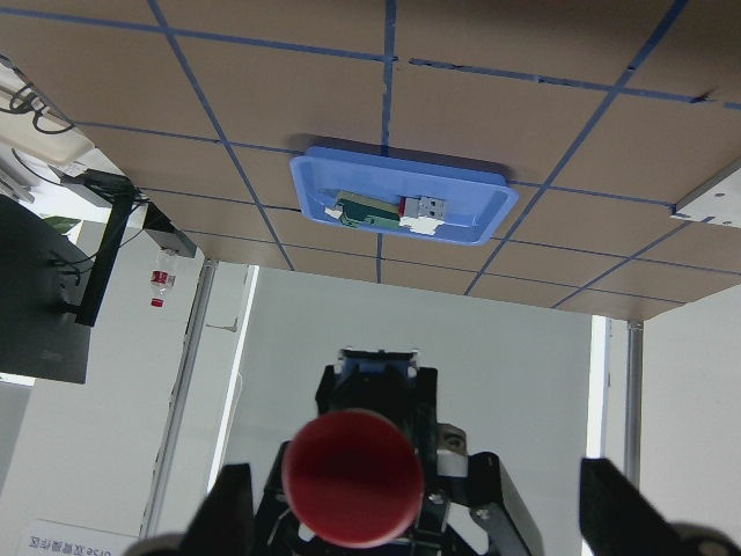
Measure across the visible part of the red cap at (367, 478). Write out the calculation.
Real span ≈ 4.0 cm
Opposite edges: (283, 478), (423, 478)
Span in pixels = 423 - 283 = 140 px
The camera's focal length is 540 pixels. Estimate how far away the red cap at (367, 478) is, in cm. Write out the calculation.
Depth = focal length * real span / span in pixels = 540 * 4.0 / 140 = 15.4 cm
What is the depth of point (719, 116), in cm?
57.3
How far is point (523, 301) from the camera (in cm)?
143.4
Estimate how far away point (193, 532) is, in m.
0.111
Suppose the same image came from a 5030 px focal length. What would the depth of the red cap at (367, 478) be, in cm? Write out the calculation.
Depth = focal length * real span / span in pixels = 5030 * 4.0 / 140 = 143.7 cm
